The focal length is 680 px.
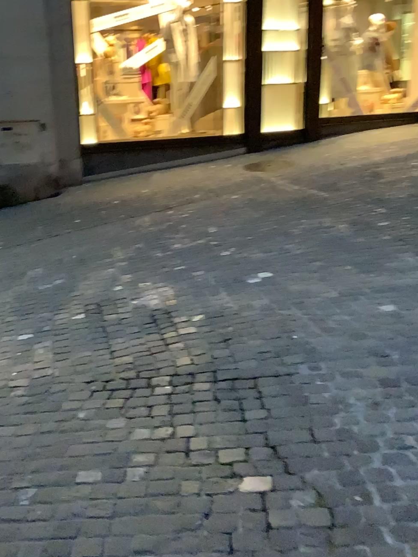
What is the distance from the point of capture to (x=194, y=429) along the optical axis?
2.79 metres

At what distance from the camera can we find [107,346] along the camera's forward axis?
3786 mm

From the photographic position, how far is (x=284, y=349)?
350 cm

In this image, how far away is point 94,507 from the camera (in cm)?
230

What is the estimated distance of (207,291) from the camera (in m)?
4.52

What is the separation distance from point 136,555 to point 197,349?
1.65m

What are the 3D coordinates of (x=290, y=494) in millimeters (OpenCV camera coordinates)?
(269, 713, 2291)

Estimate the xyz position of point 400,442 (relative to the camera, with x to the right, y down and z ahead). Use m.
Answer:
(0.70, 0.60, 2.54)

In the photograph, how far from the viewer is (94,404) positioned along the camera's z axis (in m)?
3.10

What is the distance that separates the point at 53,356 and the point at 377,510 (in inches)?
82.9

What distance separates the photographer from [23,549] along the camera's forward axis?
2.11 metres

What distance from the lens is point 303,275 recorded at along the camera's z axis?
4.59m

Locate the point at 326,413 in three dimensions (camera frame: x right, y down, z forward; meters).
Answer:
(0.47, 0.55, 2.81)

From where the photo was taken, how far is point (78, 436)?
9.23 feet
